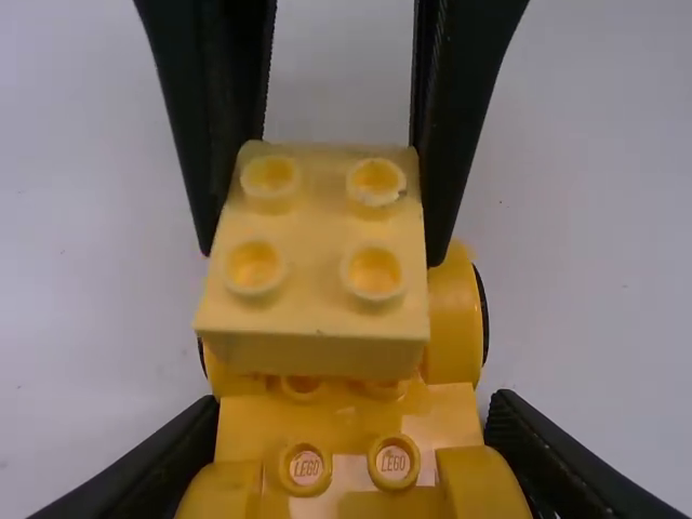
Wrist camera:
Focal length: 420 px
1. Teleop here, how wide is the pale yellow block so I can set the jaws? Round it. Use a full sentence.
To grasp the pale yellow block, the gripper must open about 0.03 m.
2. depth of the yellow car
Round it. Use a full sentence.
The range from the camera to the yellow car is 0.08 m.
